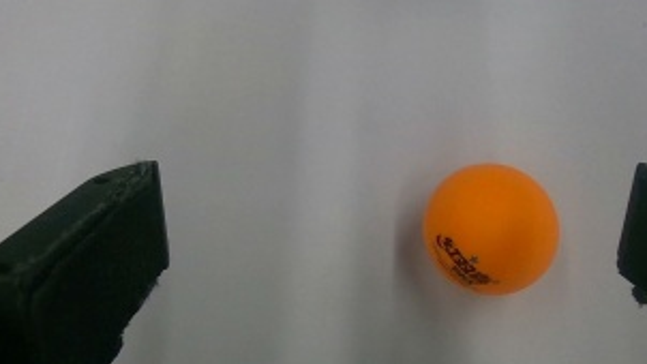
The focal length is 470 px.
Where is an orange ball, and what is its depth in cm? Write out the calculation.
Location: (491, 225)
Endpoints: (423, 230), (558, 230)
Size in pixels = 558 - 423 = 135 px
Real size: about 3.9 cm
Distance from the camera = focal length * real size / size in pixels = 470 * 3.9 / 135 = 13.6 cm
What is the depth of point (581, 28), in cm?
18.3
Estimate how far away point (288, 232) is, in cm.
17.4
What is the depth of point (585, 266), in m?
0.160
